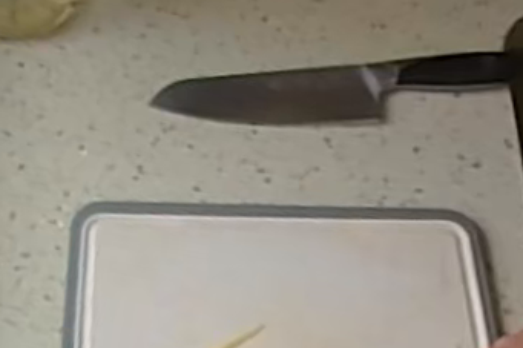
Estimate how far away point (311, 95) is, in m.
0.720
